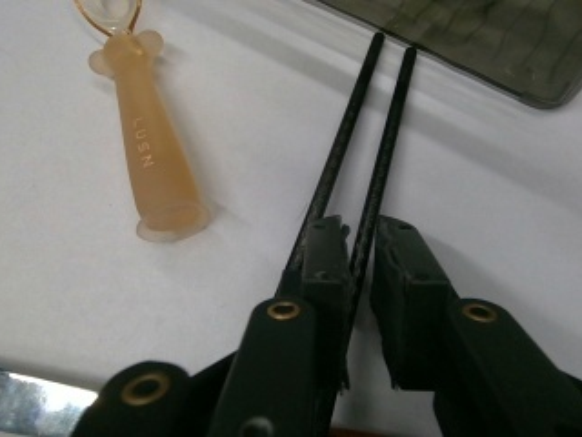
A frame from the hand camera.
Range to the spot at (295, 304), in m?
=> 0.07 metres
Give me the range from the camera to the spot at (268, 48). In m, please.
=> 0.15 metres
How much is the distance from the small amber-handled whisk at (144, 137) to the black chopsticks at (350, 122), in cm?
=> 7 centimetres
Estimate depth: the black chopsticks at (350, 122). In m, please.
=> 0.13 metres
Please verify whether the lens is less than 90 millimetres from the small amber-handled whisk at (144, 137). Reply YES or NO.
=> NO
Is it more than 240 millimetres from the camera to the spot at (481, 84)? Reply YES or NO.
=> NO
